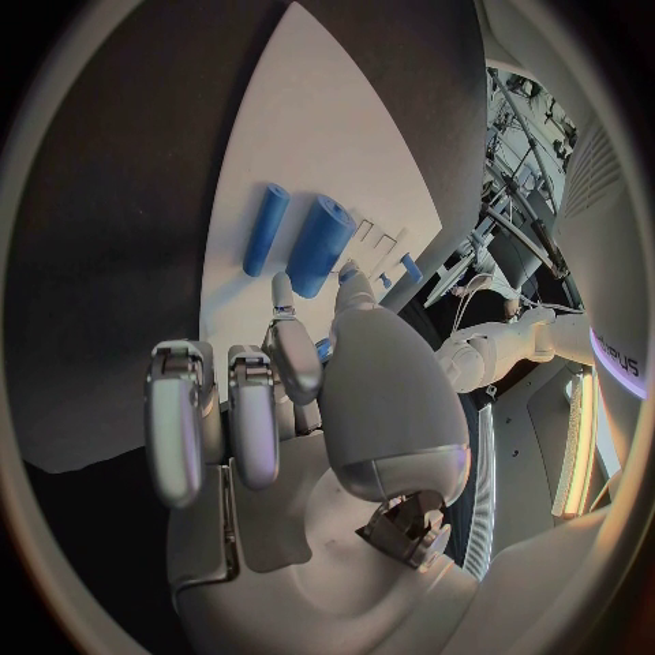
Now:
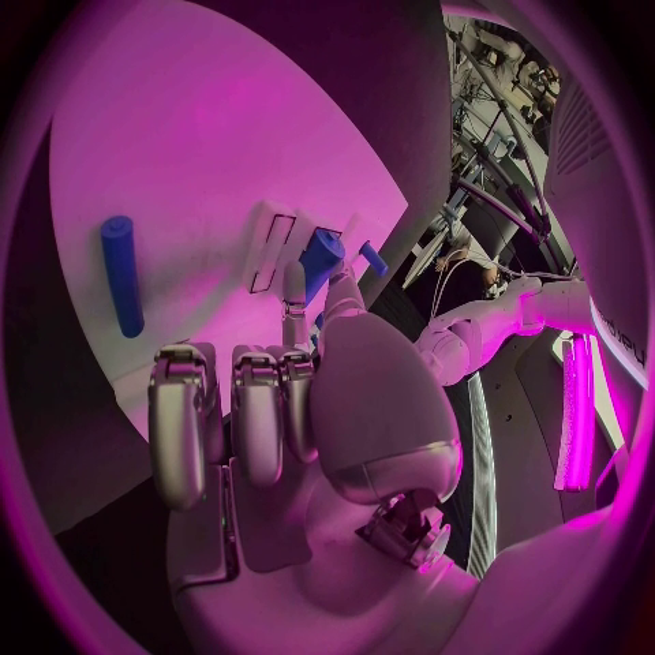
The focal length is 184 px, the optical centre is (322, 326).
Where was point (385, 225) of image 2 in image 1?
[422, 242]
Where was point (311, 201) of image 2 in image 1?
[380, 214]
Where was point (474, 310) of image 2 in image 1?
[491, 329]
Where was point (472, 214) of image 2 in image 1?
[498, 244]
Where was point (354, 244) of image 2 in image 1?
[398, 254]
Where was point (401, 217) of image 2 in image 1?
[435, 238]
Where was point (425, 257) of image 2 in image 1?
[448, 279]
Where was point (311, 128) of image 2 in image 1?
[392, 165]
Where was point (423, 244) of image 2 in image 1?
[449, 266]
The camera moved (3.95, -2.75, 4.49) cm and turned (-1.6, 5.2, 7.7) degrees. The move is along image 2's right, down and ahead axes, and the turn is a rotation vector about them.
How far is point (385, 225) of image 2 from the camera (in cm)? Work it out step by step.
In image 1: (422, 242)
Lens distortion: too large to triangulate
Depth by eye ≈ 26.5 cm
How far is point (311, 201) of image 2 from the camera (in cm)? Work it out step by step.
In image 1: (380, 214)
Lens distortion: too large to triangulate
Depth by eye ≈ 12.9 cm
